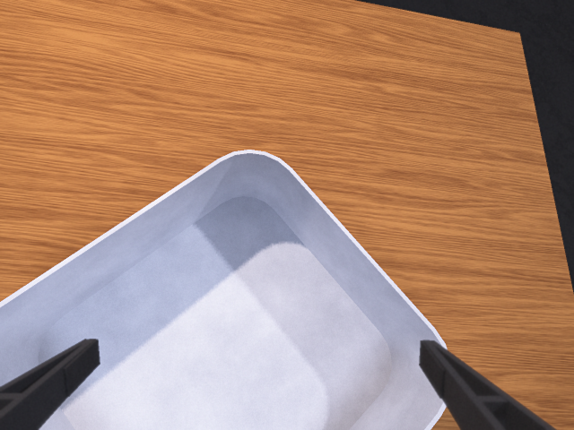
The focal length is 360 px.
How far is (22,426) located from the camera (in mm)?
83

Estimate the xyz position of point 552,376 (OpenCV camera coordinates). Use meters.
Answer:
(0.252, 0.154, 0.339)

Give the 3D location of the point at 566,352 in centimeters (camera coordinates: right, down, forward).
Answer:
(27.4, 13.5, 34.9)

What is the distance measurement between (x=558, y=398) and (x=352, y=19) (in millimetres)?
464

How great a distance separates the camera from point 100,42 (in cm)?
37.5

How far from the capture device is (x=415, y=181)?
15.13 inches

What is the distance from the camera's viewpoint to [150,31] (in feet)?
1.279

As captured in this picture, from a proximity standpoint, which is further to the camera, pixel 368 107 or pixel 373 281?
pixel 368 107

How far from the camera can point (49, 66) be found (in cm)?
35.6

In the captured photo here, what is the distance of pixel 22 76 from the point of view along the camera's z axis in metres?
0.348

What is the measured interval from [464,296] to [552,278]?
4.20 inches

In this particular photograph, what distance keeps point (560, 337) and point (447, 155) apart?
0.214 metres

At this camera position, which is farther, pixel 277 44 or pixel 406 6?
pixel 406 6

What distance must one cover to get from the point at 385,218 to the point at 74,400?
309 mm

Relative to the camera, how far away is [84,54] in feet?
1.206

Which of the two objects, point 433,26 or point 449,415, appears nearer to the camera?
point 449,415

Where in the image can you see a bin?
(228,316)

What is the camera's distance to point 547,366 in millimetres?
341
